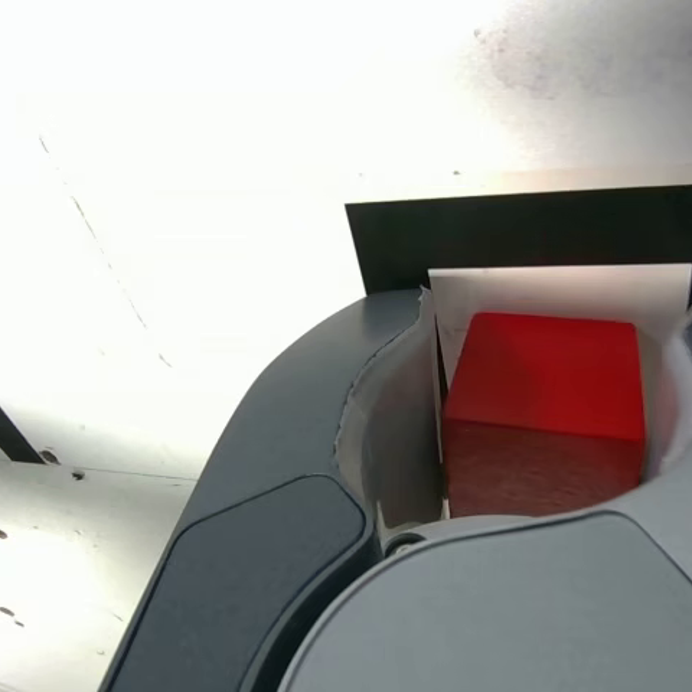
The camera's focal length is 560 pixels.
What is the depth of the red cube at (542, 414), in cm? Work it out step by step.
Physical size: about 4.0 cm
Opposite edges: (444, 414), (643, 414)
Apparent size = 643 - 444 = 199 px
Depth = focal length * physical size / apparent size = 560 * 4.0 / 199 = 11.3 cm
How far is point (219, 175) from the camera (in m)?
0.139
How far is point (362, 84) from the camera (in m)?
0.118
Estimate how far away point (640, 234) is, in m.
0.124
